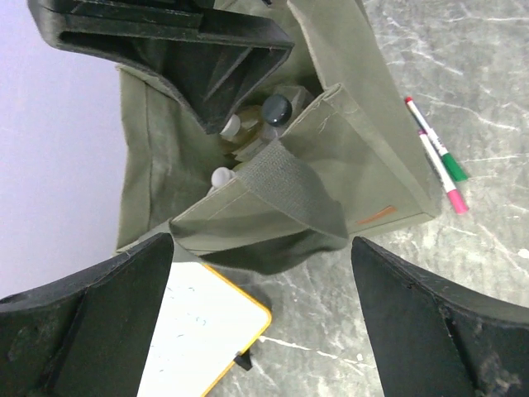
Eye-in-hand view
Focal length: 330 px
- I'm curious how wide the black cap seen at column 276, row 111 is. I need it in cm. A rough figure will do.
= 4
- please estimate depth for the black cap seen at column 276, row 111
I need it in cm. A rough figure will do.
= 37
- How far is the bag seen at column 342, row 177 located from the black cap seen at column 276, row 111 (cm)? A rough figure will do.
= 12
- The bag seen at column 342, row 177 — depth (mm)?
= 306
